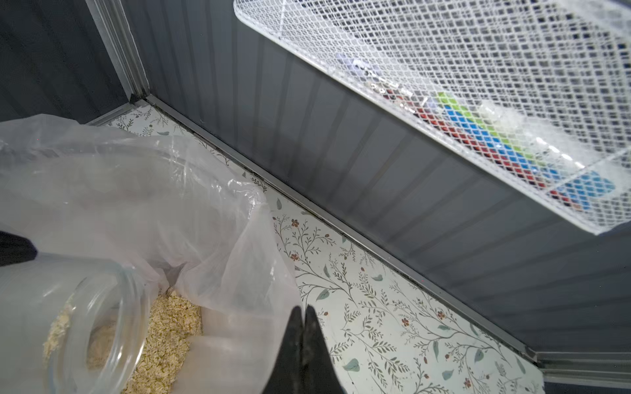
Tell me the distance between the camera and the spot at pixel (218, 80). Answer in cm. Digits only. 46.0
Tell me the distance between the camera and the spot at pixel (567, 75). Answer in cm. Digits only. 16.8
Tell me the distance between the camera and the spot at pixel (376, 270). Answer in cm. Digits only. 50.4
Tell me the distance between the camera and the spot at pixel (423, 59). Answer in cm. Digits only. 20.1
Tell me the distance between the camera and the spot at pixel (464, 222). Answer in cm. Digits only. 37.9
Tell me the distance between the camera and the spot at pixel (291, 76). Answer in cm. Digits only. 37.1
